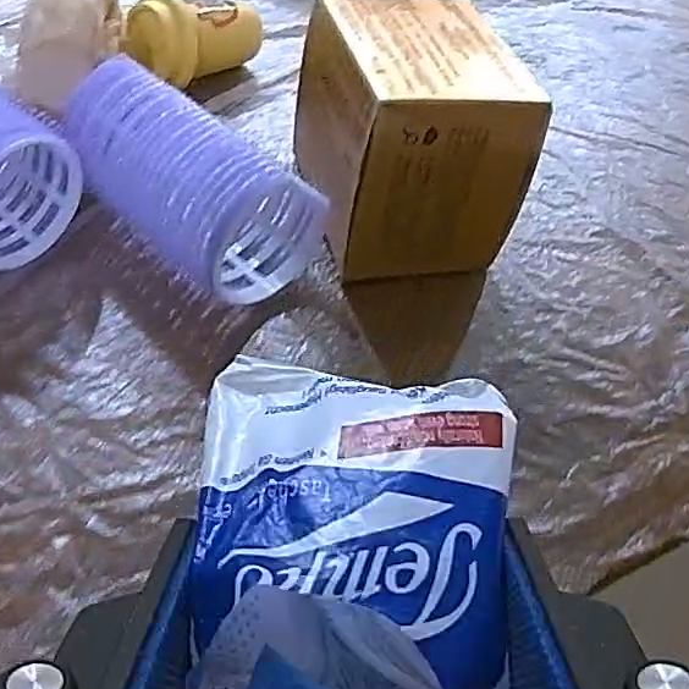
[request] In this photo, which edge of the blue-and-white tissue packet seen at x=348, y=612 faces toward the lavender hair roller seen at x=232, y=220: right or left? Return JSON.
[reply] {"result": "left"}
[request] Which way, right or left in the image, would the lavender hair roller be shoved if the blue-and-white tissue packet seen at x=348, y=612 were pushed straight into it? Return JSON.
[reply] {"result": "left"}
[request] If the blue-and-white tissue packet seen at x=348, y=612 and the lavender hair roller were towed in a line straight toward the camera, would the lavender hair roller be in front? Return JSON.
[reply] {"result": "no"}
